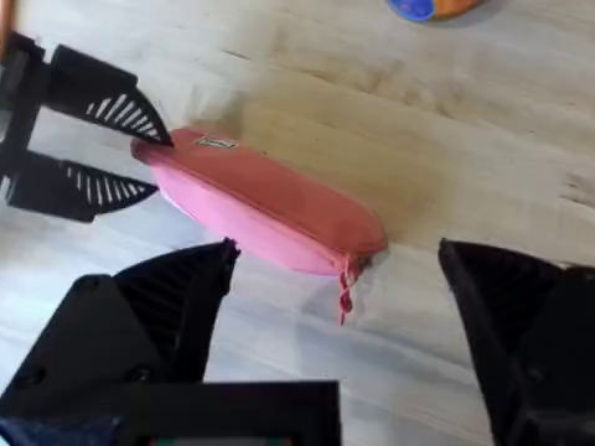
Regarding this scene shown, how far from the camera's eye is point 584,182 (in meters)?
0.415

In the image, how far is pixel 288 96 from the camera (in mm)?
467

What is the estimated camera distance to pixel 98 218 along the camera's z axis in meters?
0.466

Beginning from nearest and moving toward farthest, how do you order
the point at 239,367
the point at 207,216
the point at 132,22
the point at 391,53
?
the point at 207,216 → the point at 239,367 → the point at 391,53 → the point at 132,22

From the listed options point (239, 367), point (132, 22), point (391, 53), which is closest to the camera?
point (239, 367)

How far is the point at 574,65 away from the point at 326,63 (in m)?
0.252

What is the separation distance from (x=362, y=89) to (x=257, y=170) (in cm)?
15.2

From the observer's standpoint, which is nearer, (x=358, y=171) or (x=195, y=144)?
(x=195, y=144)

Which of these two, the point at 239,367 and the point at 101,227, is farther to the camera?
the point at 101,227

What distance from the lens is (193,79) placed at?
483 mm

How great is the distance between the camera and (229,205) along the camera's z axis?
1.175ft

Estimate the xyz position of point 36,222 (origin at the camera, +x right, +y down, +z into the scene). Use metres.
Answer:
(-0.258, -0.001, 0.473)

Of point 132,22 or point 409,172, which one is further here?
point 132,22

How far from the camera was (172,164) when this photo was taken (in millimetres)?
369

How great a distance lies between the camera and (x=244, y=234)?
1.230 feet

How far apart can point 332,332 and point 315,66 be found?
27.0cm

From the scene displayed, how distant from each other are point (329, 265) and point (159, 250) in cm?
19.0

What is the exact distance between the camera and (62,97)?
12.99 inches

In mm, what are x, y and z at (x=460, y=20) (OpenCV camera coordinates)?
(171, -213, 461)

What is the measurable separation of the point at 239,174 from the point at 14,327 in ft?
0.898

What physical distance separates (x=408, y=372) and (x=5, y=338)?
0.380m

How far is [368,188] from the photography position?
439mm

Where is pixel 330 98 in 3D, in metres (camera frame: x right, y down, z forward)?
(0.034, -0.128, 0.461)
